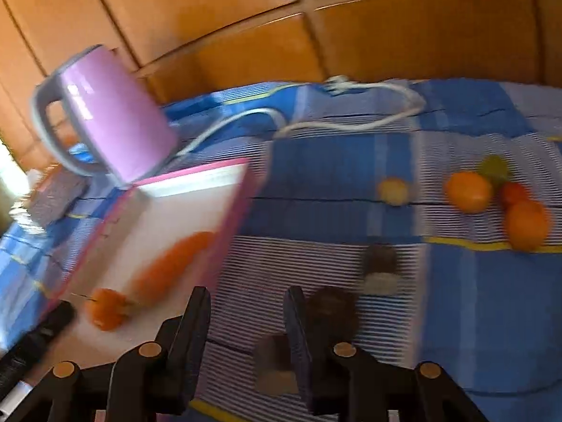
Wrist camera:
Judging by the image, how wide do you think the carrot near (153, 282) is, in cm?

2.6 cm

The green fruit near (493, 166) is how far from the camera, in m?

0.180 m

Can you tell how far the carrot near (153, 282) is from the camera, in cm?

23.4 cm

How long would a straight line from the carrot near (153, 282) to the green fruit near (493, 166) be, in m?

0.310 m

